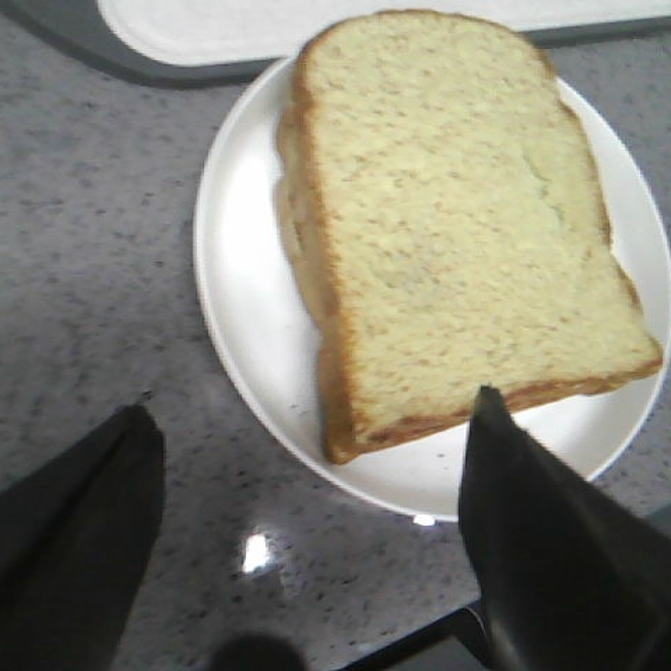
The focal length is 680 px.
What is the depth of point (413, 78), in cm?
23.2
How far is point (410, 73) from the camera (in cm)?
23.3
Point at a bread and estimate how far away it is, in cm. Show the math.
Location: (456, 224)
Edges: (290, 257), (597, 173)
Apparent span = √((597 - 290)² + (257 - 173)²) = 318 px
Actual span ≈ 11.4 cm
Distance from the camera = focal length × actual span / apparent span = 680 × 11.4 / 318 = 24.4 cm
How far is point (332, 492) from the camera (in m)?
0.225
